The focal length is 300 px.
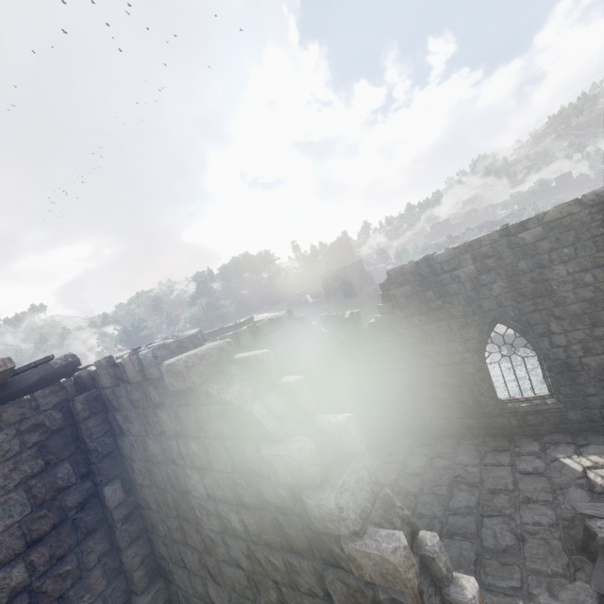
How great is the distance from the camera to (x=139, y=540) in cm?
496

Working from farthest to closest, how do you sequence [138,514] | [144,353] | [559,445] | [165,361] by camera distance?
[559,445], [138,514], [144,353], [165,361]

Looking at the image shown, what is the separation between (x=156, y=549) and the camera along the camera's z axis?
496cm

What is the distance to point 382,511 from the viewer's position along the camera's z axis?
2801mm

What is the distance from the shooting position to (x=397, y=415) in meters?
12.6

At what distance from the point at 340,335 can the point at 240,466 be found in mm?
9448

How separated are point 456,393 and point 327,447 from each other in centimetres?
1000

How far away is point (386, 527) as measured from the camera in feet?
8.88

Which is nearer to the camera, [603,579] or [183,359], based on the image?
[183,359]

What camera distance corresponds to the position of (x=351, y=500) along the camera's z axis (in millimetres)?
2656

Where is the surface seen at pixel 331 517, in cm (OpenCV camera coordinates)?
(25, 184, 258)

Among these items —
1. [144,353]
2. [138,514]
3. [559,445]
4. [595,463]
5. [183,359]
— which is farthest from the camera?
[559,445]

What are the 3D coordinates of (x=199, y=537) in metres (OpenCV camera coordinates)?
(-1.39, 3.19, 4.09)

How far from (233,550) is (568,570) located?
23.0 feet

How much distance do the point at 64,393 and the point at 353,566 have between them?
5.12m

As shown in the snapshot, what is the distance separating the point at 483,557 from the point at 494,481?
2547mm

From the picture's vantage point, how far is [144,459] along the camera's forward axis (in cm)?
460

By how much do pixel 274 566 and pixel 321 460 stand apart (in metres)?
1.50

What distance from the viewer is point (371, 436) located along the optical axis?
12477 mm

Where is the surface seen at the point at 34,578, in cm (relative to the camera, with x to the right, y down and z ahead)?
(-370, 382, 418)

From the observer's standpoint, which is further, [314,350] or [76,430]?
[314,350]

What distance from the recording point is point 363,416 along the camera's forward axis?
40.7 feet

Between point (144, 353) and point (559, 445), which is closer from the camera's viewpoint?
point (144, 353)
